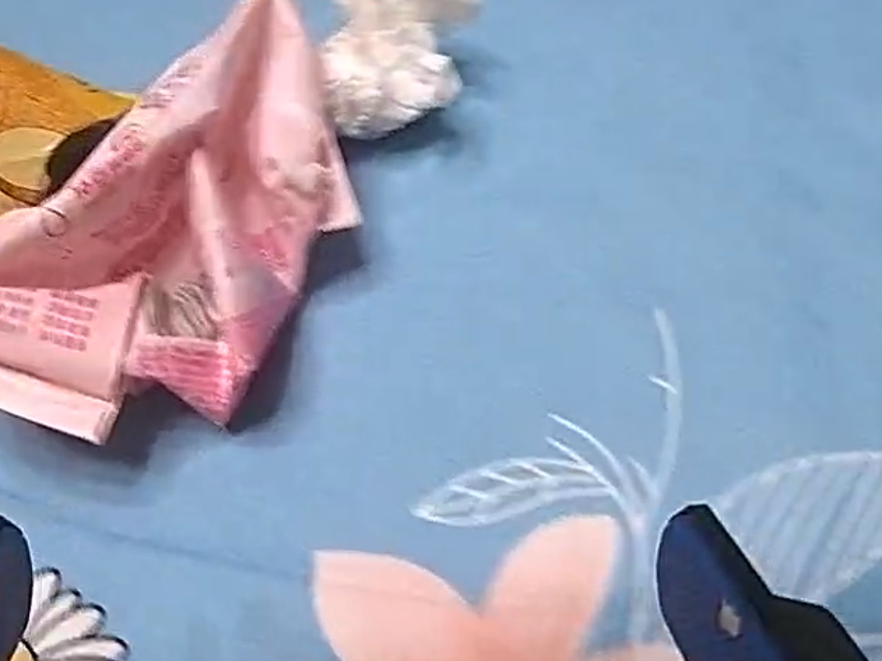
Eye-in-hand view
Would pushing the white crumpled tissue at (387, 52) away from the pink wrapper at (171, 248) send it rightward in this image?
Answer: Yes
Would pushing the white crumpled tissue at (387, 52) away from the pink wrapper at (171, 248) send it rightward in this image?
Answer: Yes
Scanning this photo from bottom to top, which do you reach first, the pink wrapper at (171, 248) or the white crumpled tissue at (387, 52)?
Answer: The pink wrapper
